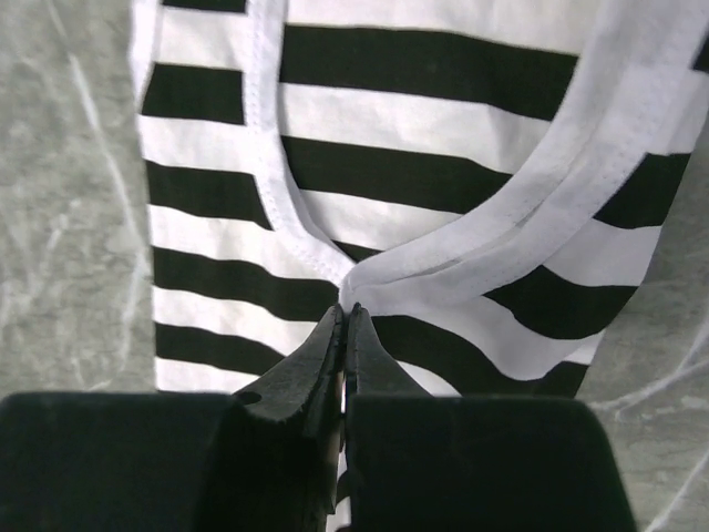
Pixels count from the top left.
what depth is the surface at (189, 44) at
15.8 cm.
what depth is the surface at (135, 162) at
19.5 cm.
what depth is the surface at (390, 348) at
17.5 cm.
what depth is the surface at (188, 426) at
3.2 cm.
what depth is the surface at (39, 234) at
23.1 cm.
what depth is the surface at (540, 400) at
3.3 cm.
